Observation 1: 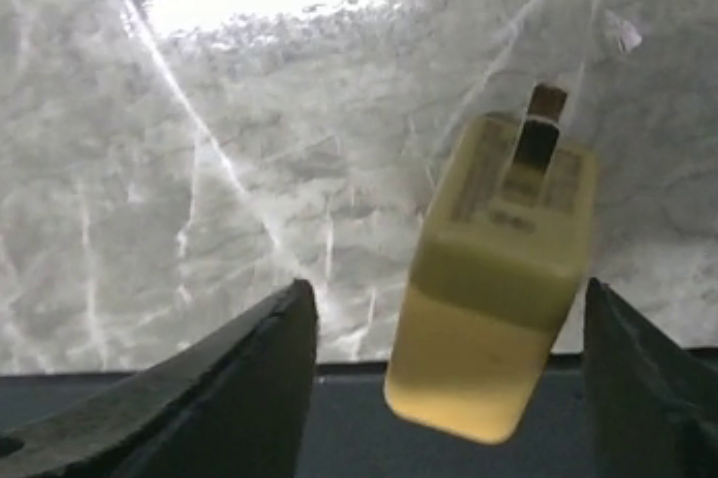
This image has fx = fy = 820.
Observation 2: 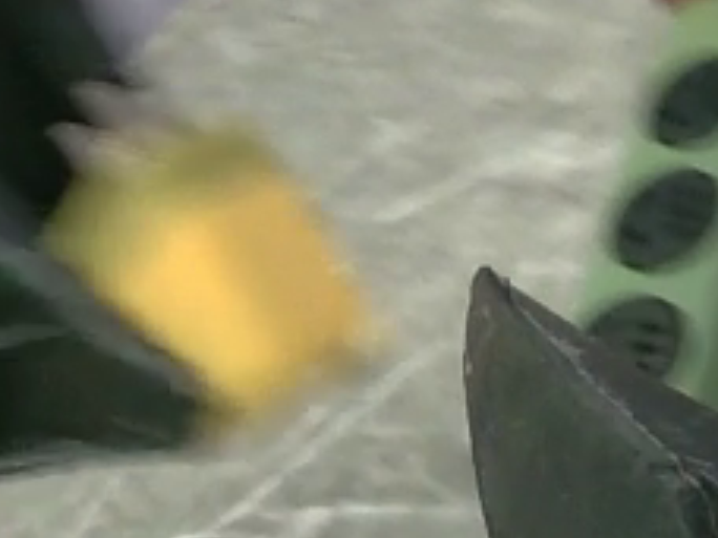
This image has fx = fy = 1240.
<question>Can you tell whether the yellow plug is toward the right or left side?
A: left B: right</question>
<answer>A</answer>
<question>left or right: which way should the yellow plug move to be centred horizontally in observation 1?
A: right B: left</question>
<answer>B</answer>
